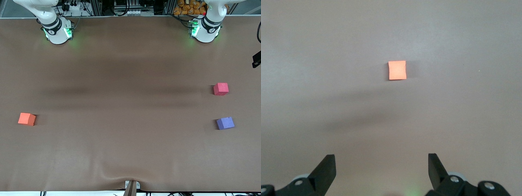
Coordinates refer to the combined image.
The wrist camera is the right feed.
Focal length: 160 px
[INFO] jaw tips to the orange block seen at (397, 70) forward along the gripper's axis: 0.400 m
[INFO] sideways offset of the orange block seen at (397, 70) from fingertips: 0.033 m to the right
